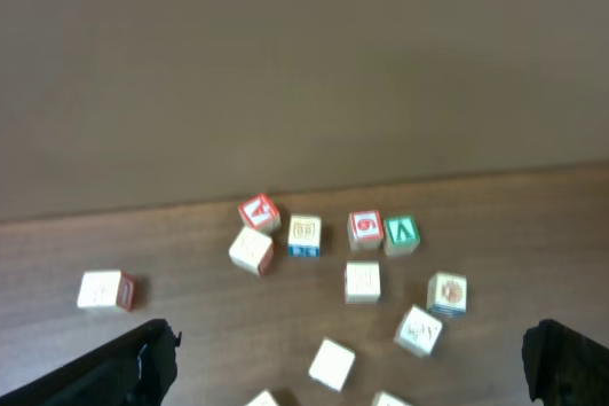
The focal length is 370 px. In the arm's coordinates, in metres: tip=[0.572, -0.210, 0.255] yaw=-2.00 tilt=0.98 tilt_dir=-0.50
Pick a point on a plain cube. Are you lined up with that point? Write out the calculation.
Plain cube: at (329, 368)
Going straight down, the gripper lands at: (324, 394)
Offset right in the picture ≈ 0.003 m
Offset up in the picture ≈ 0.018 m
Picture right, in the arm's axes = (cos(yaw), sin(yaw)) = (cos(-2.00), sin(-2.00)) = (-0.416, -0.909)
Picture up, in the arm's axes = (-sin(yaw), cos(yaw)) = (0.909, -0.416)
Move = offset right × picture right + offset up × picture up = 0.003 × (-0.416, -0.909) + 0.018 × (0.909, -0.416) = (0.015, -0.010) m
Target = tip + move = (0.572, -0.210) + (0.015, -0.010) = (0.587, -0.220) m
Distance to move = √(0.015² + (-0.010)²) = 0.018 m
Lined up (within 0.02 m)? 0.018 < 0.02, so yes
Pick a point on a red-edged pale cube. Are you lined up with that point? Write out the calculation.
Red-edged pale cube: at (108, 286)
Going straight down, the gripper lands at: (324, 394)
Offset right in the picture ≈ -0.190 m
Offset up in the picture ≈ 0.078 m
Picture right, in the arm's axes = (cos(yaw), sin(yaw)) = (cos(-2.00), sin(-2.00)) = (-0.416, -0.909)
Picture up, in the arm's axes = (-sin(yaw), cos(yaw)) = (0.909, -0.416)
Move = offset right × picture right + offset up × picture up = -0.190 × (-0.416, -0.909) + 0.078 × (0.909, -0.416) = (0.150, 0.140) m
Target = tip + move = (0.572, -0.210) + (0.150, 0.140) = (0.722, -0.070) m
Distance to move = √(0.150² + 0.140²) = 0.205 m
Lined up (within 0.02 m)? 0.205 ≥ 0.02, so no
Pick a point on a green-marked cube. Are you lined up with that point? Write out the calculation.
Green-marked cube: at (400, 227)
Going straight down, the gripper lands at: (324, 394)
Offset right in the picture ≈ 0.066 m
Offset up in the picture ≈ 0.148 m
Picture right, in the arm's axes = (cos(yaw), sin(yaw)) = (cos(-2.00), sin(-2.00)) = (-0.416, -0.909)
Picture up, in the arm's axes = (-sin(yaw), cos(yaw)) = (0.909, -0.416)
Move = offset right × picture right + offset up × picture up = 0.066 × (-0.416, -0.909) + 0.148 × (0.909, -0.416) = (0.107, -0.122) m
Target = tip + move = (0.572, -0.210) + (0.107, -0.122) = (0.679, -0.332) m
Distance to move = √(0.107² + (-0.122)²) = 0.162 m
Lined up (within 0.02 m)? 0.162 ≥ 0.02, so no
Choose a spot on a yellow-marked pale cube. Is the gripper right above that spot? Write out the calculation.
Yellow-marked pale cube: at (420, 327)
Going straight down, the gripper lands at: (324, 394)
Offset right in the picture ≈ 0.081 m
Offset up in the picture ≈ 0.053 m
Picture right, in the arm's axes = (cos(yaw), sin(yaw)) = (cos(-2.00), sin(-2.00)) = (-0.416, -0.909)
Picture up, in the arm's axes = (-sin(yaw), cos(yaw)) = (0.909, -0.416)
Move = offset right × picture right + offset up × picture up = 0.081 × (-0.416, -0.909) + 0.053 × (0.909, -0.416) = (0.014, -0.096) m
Target = tip + move = (0.572, -0.210) + (0.014, -0.096) = (0.586, -0.306) m
Distance to move = √(0.014² + (-0.096)²) = 0.097 m
Lined up (within 0.02 m)? 0.097 ≥ 0.02, so no
